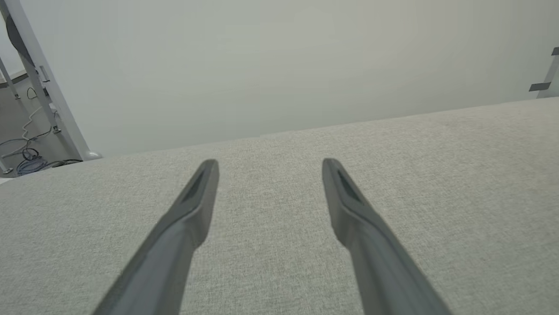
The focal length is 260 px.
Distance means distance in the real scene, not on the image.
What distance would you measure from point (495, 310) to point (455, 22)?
60.8cm

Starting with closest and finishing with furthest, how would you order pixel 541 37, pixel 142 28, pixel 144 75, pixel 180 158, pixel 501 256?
1. pixel 501 256
2. pixel 180 158
3. pixel 142 28
4. pixel 144 75
5. pixel 541 37

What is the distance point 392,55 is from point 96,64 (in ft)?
2.075

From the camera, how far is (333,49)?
0.559m

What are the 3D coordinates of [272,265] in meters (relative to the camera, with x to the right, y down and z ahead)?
(-0.005, 0.081, 0.198)

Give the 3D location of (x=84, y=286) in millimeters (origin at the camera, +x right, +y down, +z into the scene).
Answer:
(-150, 100, 189)

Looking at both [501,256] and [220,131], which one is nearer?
[501,256]

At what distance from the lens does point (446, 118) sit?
0.411m

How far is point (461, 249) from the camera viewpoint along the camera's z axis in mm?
204

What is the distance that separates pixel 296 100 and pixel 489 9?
45.4 cm

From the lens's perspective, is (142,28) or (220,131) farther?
(220,131)

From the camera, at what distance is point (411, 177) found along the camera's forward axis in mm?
275

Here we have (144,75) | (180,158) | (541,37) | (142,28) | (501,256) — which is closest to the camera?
(501,256)

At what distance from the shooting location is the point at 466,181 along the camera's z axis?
0.875 ft

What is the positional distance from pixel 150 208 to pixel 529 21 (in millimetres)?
855

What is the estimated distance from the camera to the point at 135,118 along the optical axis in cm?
57.9

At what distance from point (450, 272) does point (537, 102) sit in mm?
448

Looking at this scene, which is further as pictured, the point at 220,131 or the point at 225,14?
the point at 220,131

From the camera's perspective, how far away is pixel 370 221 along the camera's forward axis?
8.2 centimetres

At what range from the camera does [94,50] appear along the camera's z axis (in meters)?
0.483

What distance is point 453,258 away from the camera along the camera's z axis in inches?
7.78

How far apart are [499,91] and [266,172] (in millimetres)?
728

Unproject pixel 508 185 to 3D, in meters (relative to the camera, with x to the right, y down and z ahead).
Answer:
(0.219, 0.027, 0.258)
